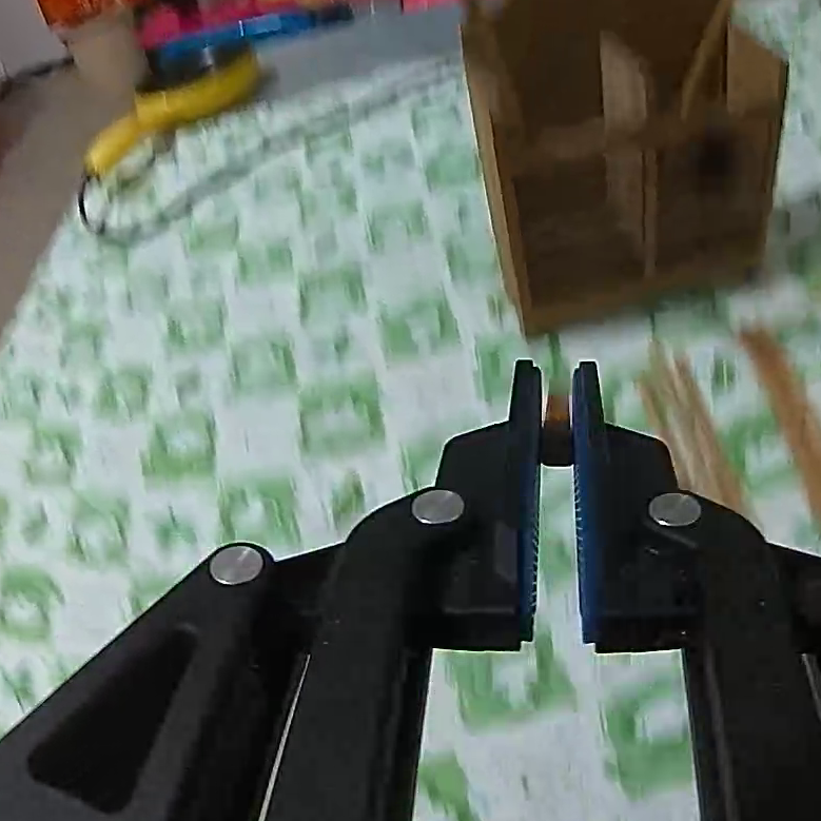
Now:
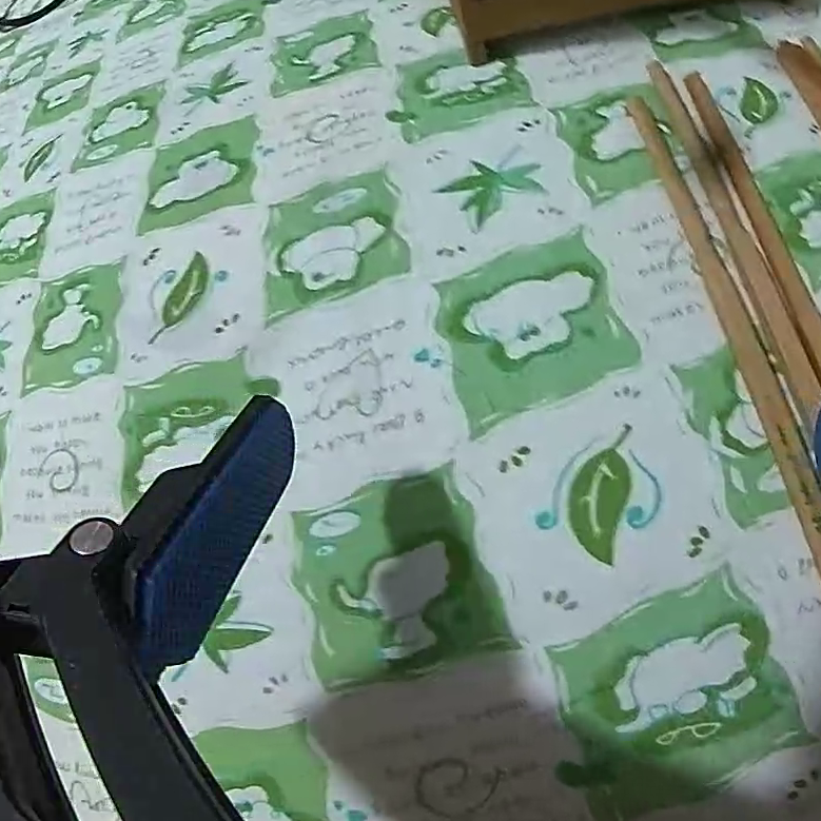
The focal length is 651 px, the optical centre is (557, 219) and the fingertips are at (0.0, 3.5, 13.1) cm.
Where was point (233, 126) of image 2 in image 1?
[359, 381]
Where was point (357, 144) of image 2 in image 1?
[454, 404]
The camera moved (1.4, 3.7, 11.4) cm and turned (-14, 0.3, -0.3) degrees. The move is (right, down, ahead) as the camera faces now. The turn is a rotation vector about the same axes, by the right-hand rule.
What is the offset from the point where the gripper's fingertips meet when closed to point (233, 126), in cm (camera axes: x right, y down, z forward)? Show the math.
Same point in image 1: (359, 381)
Lens distortion: too large to triangulate
Estimated depth ≈ 21.4 cm
Right of the camera ≈ -11.8 cm
Down from the camera ≈ -3.4 cm
Offset = (right, down, depth) - fingertips = (-11.8, -3.4, 21.4) - (0.0, 3.5, 13.1) = (-11.8, -6.9, 8.3) cm
Between the fingers? no
